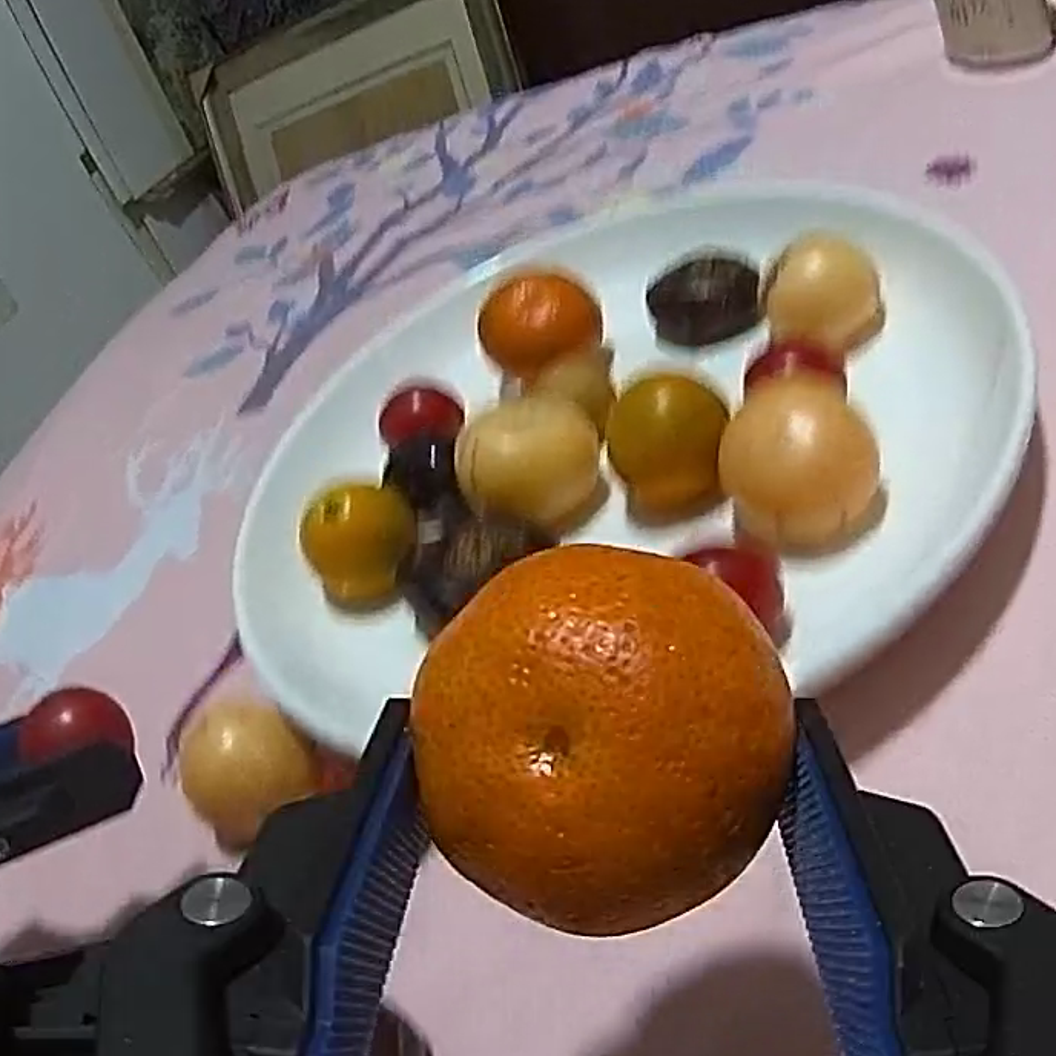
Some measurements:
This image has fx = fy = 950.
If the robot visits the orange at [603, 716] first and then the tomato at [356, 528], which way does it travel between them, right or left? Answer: left
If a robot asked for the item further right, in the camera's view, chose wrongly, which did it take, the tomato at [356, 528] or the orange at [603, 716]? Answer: the tomato
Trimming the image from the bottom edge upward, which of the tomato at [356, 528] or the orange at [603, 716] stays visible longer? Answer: the tomato
